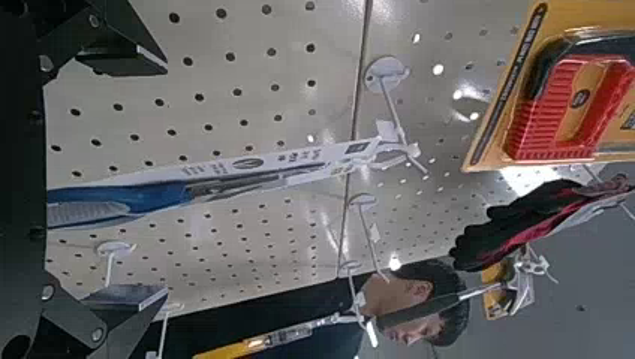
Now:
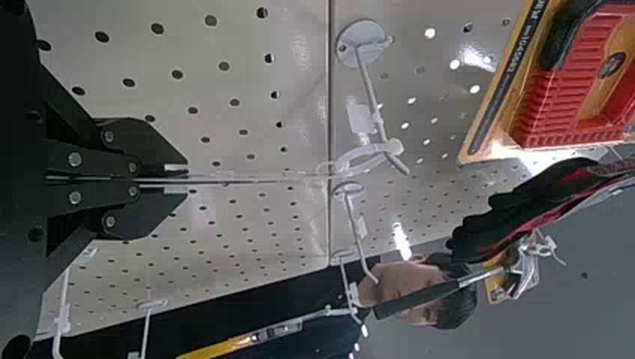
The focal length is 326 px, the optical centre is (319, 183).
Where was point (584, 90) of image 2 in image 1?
[560, 116]
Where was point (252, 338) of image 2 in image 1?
[265, 341]
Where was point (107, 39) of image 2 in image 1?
[191, 63]
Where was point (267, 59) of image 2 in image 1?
[310, 83]
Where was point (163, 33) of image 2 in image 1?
[234, 60]
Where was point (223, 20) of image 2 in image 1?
[280, 52]
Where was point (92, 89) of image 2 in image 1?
[170, 100]
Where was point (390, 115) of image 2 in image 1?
hidden
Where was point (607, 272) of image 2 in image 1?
[602, 306]
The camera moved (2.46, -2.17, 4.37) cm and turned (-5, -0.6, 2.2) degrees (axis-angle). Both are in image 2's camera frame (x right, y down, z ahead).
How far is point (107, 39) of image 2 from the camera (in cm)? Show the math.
Same point in image 1: (191, 63)
Lens distortion: small
With the camera's turn undone = (191, 63) rotated by (5, 0.6, -2.2) degrees = (185, 35)
Disparity in x = 185 − 107 = 78 px
Pixels from centre = 185 − 319 = -134 px
Depth = (focal length × move right − pixels from centre × move ahead) ÷ disparity = (326 × 2.46 − (-134) × 4.37) ÷ 78 = (801.96 − (-585.58)) ÷ 78 = 1387.54 ÷ 78 = 17.8 cm
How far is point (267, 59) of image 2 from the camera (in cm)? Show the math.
Same point in image 1: (310, 83)
Lens distortion: small
With the camera's turn undone = (310, 83) rotated by (5, 0.6, -2.2) degrees = (309, 51)
Disparity in x = 309 − 267 = 42 px
Pixels from centre = 309 − 319 = -10 px
Depth = (focal length × move right − pixels from centre × move ahead) ÷ disparity = (326 × 2.46 − (-10) × 4.37) ÷ 42 = (801.96 − (-43.7)) ÷ 42 = 845.66 ÷ 42 = 20.1 cm
